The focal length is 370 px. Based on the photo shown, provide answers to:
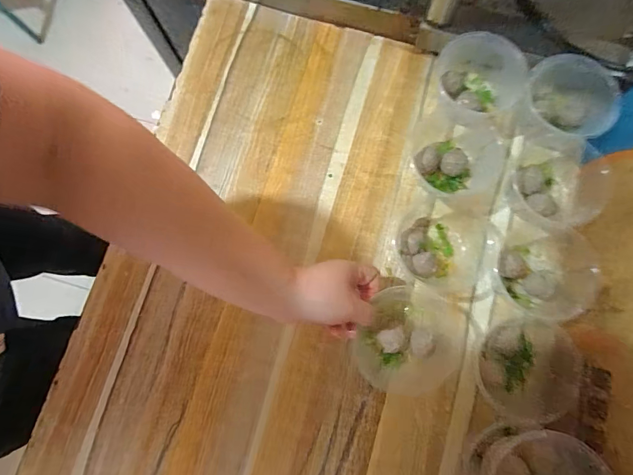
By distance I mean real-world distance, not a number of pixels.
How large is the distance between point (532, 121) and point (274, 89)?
0.336m

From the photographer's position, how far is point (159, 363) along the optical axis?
0.451m

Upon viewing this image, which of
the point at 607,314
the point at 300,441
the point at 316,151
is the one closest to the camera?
the point at 607,314

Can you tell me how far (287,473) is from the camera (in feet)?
1.380

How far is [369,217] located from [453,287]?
135mm

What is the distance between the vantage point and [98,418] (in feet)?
1.433

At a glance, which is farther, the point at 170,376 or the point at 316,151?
the point at 316,151

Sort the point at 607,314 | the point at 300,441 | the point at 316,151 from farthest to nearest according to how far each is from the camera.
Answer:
the point at 316,151 > the point at 300,441 > the point at 607,314

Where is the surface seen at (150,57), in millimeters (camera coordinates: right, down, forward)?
(-572, -620, 1309)

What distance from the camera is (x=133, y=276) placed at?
0.473m

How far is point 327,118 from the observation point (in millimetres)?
504

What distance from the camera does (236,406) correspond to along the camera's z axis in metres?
0.440

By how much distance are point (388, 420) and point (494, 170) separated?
332 millimetres

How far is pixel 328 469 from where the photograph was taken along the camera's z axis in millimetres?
418

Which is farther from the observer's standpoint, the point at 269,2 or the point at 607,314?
the point at 269,2

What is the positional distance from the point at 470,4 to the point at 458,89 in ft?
0.360

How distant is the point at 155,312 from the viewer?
464 mm

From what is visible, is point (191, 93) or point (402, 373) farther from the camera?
point (191, 93)

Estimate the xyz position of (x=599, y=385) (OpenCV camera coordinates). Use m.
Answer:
(0.281, 0.146, 0.362)

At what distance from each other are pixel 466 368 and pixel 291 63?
453 mm

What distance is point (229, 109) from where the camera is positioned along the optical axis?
1.674ft

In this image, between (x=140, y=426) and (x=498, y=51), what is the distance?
619 millimetres

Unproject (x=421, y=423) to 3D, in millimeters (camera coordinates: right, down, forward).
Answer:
(122, 215, 429)
